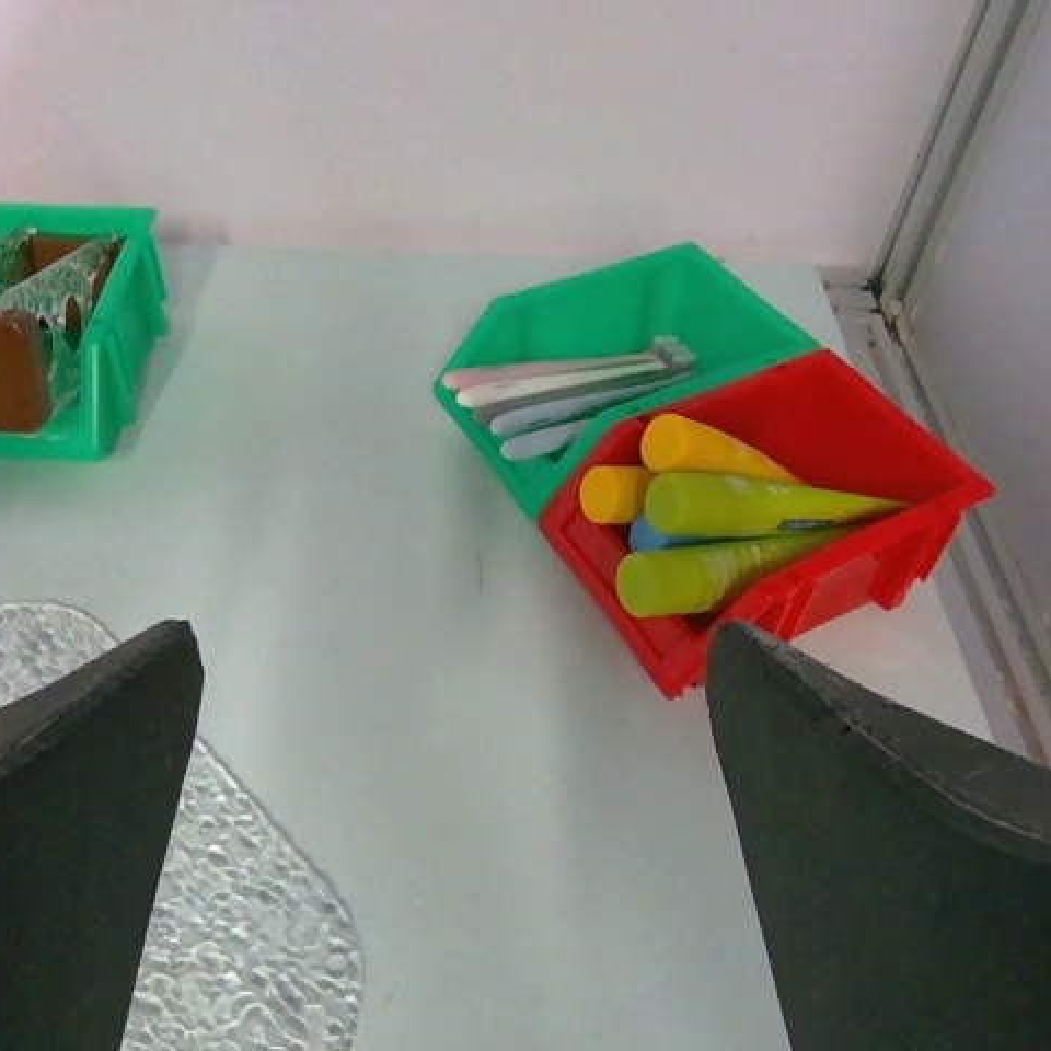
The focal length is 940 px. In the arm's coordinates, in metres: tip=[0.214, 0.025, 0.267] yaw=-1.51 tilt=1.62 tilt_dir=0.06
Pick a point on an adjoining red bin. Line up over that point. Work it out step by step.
Adjoining red bin: pixel (802, 410)
Spot straight below the gripper: below the picture
Error right in the picture ≈ 0.183 m
Error up in the picture ≈ 0.297 m
Picture right, in the arm's axes = (cos(yaw), sin(yaw)) = (cos(-1.51), sin(-1.51)) = (0.061, -0.998)
Picture up, in the arm's axes = (-sin(yaw), cos(yaw)) = (0.998, 0.061)
Move = error right · picture right + error up · picture up = 0.183 · (0.061, -0.998) + 0.297 · (0.998, 0.061) = (0.308, -0.165) m
Goal = tip + move = (0.214, 0.025) + (0.308, -0.165) = (0.522, -0.140) m
Length of the move = √(0.308² + (-0.165)²) = 0.349 m
Lined up before moving (within 0.02 m)? 0.349 ≥ 0.02, so no
